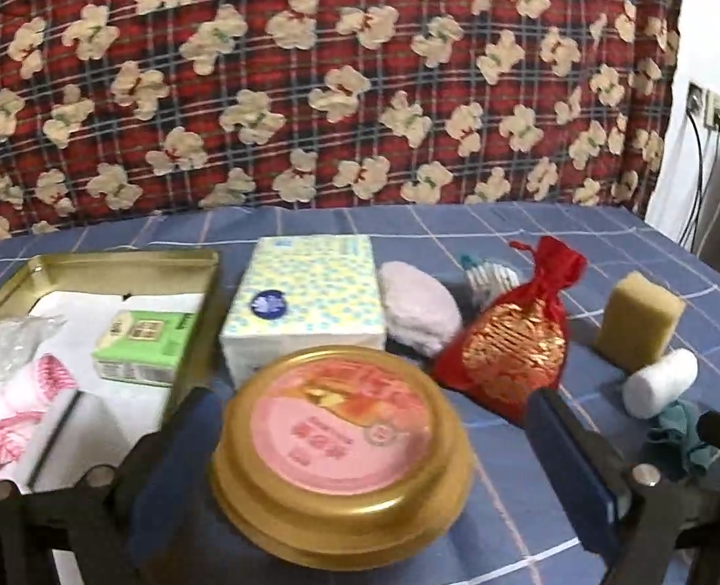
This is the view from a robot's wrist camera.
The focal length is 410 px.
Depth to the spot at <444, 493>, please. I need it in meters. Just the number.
0.142

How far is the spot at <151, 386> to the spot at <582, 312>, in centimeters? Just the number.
35.6

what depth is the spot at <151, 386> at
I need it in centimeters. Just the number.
22.2

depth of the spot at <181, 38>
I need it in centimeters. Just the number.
35.0

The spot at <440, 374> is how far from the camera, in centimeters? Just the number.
24.8

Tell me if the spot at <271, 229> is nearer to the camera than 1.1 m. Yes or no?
yes

